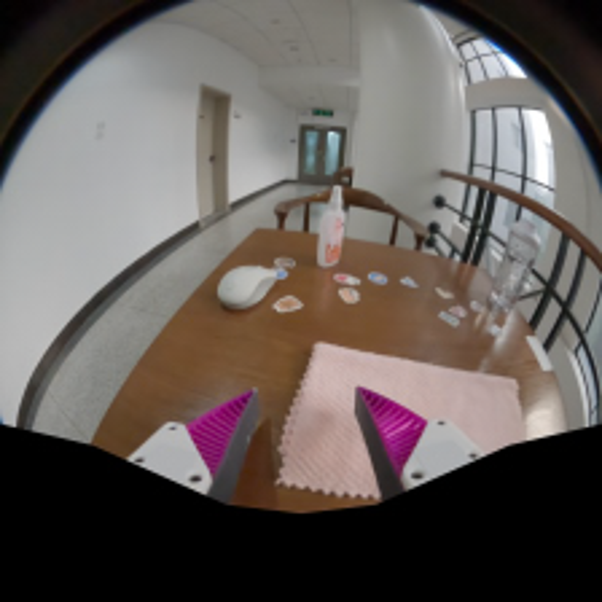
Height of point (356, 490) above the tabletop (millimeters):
0
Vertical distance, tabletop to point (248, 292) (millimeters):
27
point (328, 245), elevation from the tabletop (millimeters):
48
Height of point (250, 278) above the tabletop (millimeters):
35
